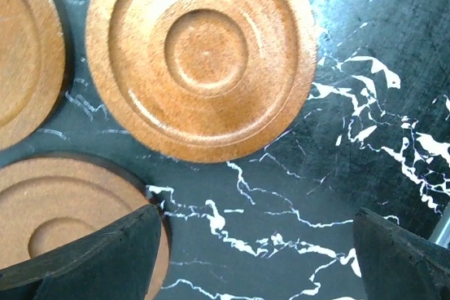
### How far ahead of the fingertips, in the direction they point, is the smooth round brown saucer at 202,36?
7.9 centimetres

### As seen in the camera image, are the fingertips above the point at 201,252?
yes

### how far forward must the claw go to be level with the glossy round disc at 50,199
2.2 centimetres

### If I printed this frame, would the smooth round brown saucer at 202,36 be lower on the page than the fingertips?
no

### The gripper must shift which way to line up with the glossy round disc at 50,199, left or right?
left

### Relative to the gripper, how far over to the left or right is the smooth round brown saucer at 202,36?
2.7 centimetres to the left

